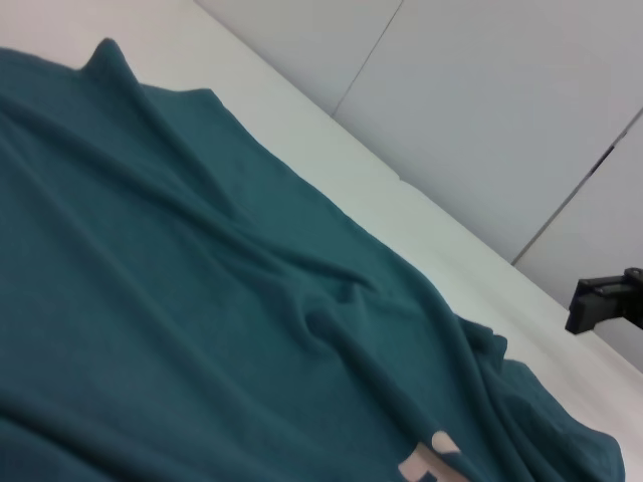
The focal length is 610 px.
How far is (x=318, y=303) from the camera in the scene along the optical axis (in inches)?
16.22

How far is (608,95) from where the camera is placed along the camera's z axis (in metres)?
0.818

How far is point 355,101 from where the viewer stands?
1.021 metres

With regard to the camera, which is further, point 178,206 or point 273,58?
point 273,58

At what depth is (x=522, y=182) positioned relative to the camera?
0.883 m

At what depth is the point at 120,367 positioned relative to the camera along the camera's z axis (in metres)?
0.274

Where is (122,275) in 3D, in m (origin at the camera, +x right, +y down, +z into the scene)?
(-0.103, 0.016, 0.328)

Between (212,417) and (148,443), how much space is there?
0.142 ft

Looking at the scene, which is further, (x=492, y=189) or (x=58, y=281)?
(x=492, y=189)

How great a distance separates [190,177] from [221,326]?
0.576 feet

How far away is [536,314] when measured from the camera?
0.714 metres

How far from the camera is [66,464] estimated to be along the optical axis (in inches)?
8.32

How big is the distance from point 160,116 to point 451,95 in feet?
1.810

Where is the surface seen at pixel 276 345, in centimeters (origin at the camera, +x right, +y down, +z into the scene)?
(-2.2, 5.9, 35.9)

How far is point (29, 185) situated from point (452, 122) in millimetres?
705

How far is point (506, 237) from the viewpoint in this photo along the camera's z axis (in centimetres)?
90.0

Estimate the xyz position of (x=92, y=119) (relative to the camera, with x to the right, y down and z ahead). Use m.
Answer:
(-0.170, -0.096, 0.472)

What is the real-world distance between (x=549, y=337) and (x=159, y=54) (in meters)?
0.555

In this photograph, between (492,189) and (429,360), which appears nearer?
(429,360)

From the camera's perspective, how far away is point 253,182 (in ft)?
1.816

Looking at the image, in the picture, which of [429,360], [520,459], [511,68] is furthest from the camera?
[511,68]

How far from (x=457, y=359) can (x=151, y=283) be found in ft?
0.787

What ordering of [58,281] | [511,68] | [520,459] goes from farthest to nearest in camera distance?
[511,68]
[520,459]
[58,281]
